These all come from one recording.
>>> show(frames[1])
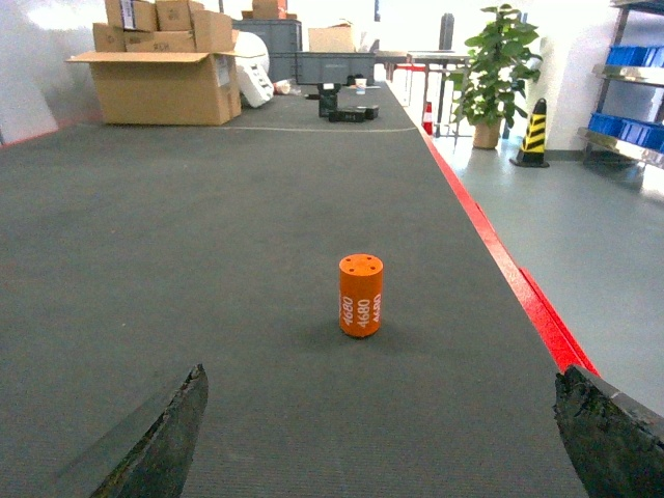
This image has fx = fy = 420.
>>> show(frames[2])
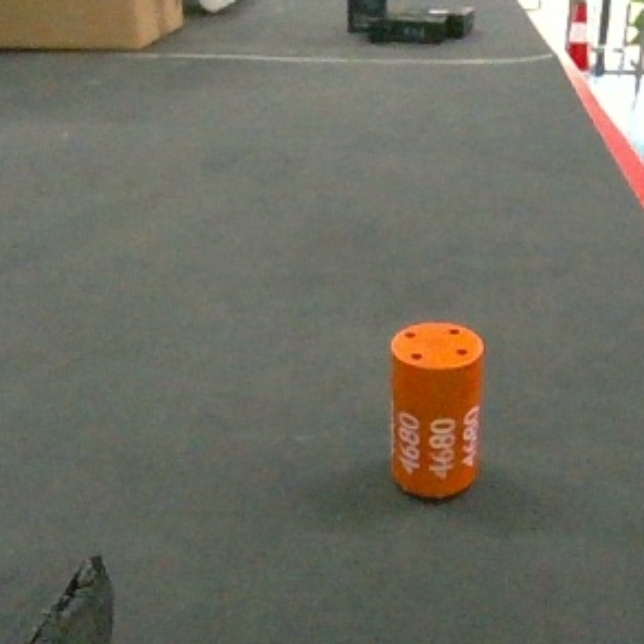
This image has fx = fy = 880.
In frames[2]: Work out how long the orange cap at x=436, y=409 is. 3.5 in.
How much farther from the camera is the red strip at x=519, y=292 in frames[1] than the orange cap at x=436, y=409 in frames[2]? 4.4 in.
